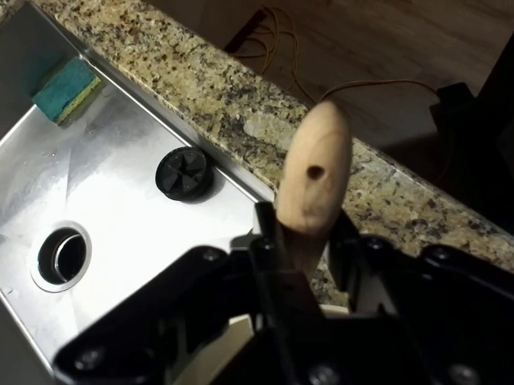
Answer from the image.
At its longest, the sponge measures roughly 11.0 centimeters.
In this image, the depth of the sponge is roughly 68.4 centimeters.
Looking through the camera, the steel sink is about 60.7 centimeters away.
